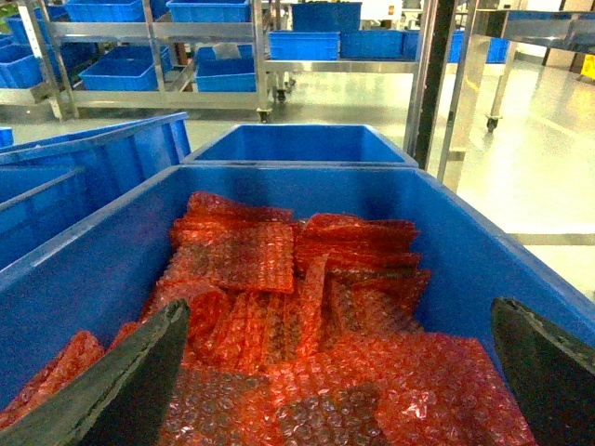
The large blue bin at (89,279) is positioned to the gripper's left.
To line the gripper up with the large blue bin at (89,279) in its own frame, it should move 18.4 centimeters to the left and 11.4 centimeters down.
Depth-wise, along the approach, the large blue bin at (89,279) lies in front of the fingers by 15.9 centimeters.
